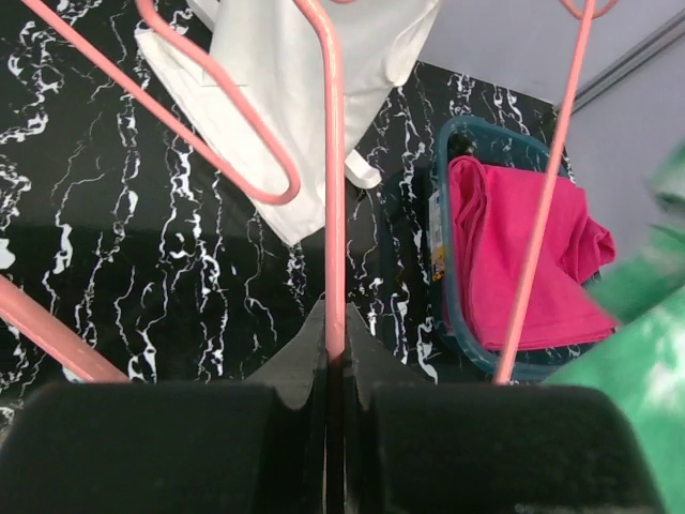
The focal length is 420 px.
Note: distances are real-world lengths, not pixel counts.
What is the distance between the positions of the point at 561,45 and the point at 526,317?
1.691 ft

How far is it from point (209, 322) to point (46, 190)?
215 mm

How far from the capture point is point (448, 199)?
53.6cm

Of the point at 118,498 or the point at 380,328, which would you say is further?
the point at 380,328

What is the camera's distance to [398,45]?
0.367 metres

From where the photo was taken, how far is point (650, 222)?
27.58 inches

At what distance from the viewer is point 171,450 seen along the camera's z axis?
3.1cm

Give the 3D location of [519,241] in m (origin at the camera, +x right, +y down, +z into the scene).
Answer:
(0.232, -0.026, 0.549)

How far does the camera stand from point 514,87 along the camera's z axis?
0.819 meters

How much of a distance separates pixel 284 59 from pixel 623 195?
25.27 inches

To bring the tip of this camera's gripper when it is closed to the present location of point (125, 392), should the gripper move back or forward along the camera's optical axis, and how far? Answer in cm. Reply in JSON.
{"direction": "back", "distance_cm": 11.5}

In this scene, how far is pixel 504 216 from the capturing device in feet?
1.816

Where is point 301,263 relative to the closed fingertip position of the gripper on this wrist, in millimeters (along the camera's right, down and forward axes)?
(-51, -15, 366)

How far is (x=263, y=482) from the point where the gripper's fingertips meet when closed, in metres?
0.116

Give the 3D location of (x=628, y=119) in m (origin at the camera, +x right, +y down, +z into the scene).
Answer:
(0.515, -0.256, 0.746)

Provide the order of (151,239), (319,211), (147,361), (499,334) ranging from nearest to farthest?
(147,361)
(151,239)
(499,334)
(319,211)

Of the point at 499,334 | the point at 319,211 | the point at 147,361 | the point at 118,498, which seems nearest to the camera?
the point at 118,498

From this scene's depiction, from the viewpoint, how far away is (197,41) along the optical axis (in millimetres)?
560

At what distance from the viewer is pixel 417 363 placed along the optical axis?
1.756 ft

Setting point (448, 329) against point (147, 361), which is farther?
point (448, 329)

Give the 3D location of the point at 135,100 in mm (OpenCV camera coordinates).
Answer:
(-251, -193, 497)

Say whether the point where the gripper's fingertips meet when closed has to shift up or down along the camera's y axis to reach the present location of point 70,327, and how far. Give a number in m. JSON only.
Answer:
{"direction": "down", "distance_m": 0.044}

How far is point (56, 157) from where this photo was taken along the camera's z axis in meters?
0.439

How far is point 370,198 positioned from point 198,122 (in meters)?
0.246

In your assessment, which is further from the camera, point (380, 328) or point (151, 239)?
point (380, 328)

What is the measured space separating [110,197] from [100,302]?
11.7cm

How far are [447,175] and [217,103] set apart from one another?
0.312m
